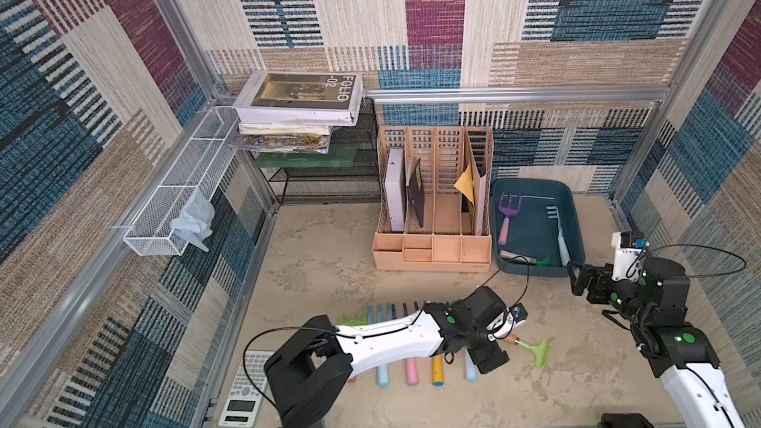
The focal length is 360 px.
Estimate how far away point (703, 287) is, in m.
0.896
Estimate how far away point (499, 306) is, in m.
0.663
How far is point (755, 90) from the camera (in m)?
0.737
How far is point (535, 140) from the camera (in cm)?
111.8
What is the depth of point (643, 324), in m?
0.565
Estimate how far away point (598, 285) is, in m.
0.671
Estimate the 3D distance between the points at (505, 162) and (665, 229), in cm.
50.3
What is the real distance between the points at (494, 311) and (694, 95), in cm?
76.8
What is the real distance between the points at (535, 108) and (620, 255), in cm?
53.7
